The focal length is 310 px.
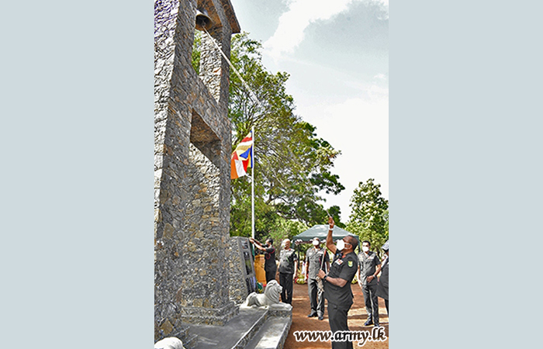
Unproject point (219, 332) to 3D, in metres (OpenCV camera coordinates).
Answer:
(-0.78, 2.40, 4.73)

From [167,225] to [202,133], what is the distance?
247 cm

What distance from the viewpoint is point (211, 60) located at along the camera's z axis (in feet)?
21.0

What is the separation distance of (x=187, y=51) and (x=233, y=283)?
18.3 feet

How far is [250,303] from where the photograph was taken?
21.7ft

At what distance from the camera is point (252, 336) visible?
4977mm

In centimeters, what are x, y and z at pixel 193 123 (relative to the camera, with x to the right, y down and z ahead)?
(-131, -85, 521)

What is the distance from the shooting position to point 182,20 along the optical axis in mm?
4047

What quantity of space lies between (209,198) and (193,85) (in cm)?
213

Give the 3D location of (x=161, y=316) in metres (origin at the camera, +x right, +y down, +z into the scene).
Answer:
(-1.19, 1.55, 3.38)

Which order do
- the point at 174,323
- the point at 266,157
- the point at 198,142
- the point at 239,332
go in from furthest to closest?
1. the point at 266,157
2. the point at 198,142
3. the point at 239,332
4. the point at 174,323

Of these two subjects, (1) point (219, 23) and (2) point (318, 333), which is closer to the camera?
(2) point (318, 333)

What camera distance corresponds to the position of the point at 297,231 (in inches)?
651

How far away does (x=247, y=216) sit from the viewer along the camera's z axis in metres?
13.1

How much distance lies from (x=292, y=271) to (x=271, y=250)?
803 mm

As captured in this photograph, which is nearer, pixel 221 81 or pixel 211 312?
pixel 211 312

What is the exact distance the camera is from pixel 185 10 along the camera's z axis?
4.14 m

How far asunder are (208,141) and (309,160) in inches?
337

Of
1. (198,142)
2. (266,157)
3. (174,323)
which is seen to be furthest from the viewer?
(266,157)

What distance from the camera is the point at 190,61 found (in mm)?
4254

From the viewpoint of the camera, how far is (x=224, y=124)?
6215mm

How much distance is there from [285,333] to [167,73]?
4.65 metres
